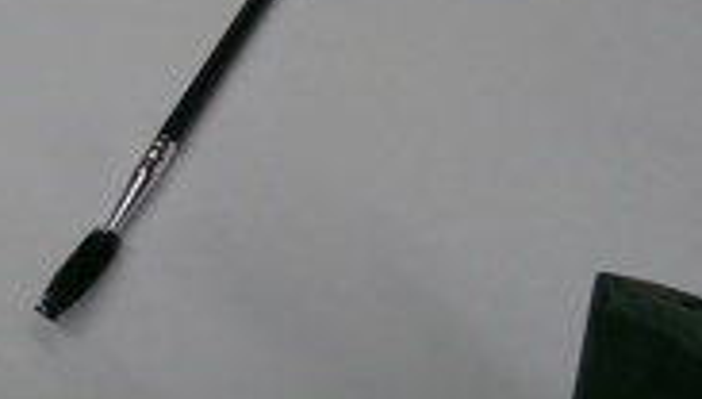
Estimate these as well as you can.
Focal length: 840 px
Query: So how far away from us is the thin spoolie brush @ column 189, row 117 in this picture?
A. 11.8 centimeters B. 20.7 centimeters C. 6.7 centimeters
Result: B. 20.7 centimeters
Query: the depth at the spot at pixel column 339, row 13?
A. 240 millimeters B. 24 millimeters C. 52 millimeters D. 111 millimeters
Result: A. 240 millimeters
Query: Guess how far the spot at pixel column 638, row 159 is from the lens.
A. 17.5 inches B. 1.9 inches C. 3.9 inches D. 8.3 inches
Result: D. 8.3 inches
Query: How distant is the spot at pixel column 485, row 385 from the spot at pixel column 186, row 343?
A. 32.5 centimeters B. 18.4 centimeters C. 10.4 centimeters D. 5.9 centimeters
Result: D. 5.9 centimeters
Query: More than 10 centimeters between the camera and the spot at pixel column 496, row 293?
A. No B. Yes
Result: B. Yes
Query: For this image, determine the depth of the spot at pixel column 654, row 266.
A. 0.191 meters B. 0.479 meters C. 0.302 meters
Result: A. 0.191 meters
